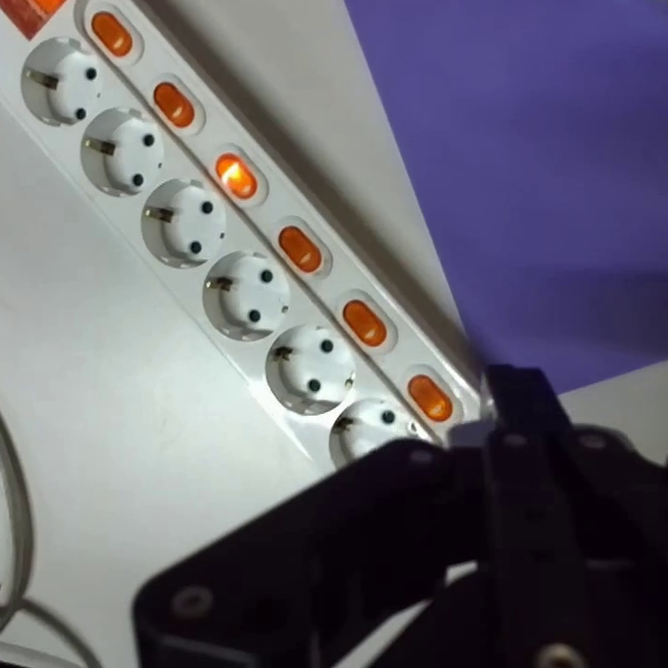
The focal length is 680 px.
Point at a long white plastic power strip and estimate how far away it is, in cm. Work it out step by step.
Location: (153, 147)
Edges: (143, 261), (270, 153)
Apparent span = √((270 − 143)² + (261 − 153)²) = 167 px
Physical span ≈ 7.3 cm
Depth = focal length × physical span ÷ apparent span = 680 × 7.3 ÷ 167 = 29.7 cm
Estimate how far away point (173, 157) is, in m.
0.292
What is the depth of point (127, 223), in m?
0.299
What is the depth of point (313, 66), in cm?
31.8
